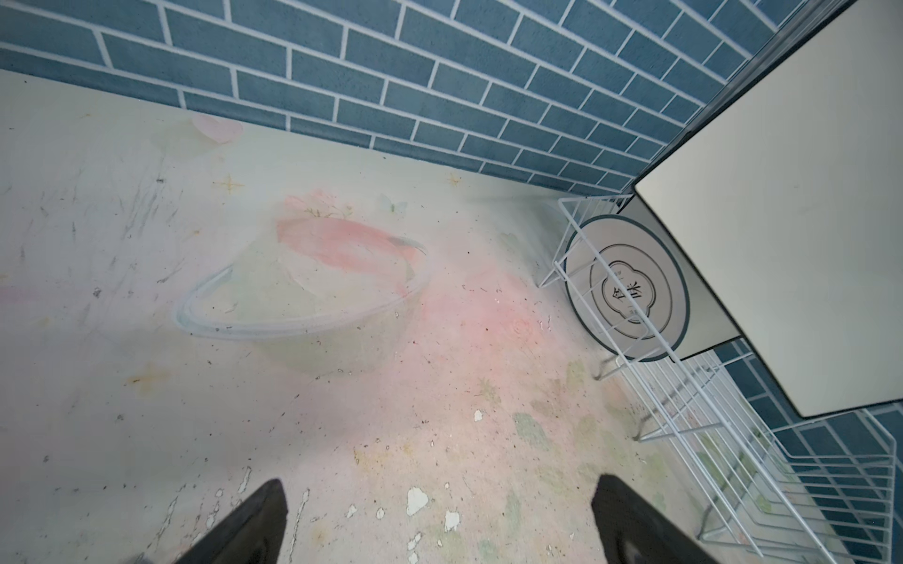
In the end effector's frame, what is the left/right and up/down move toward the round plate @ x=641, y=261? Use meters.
0.237 meters right, 0.031 meters down
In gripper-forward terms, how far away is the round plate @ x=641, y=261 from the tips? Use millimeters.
284 millimeters
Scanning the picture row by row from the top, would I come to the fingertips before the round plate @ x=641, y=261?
no
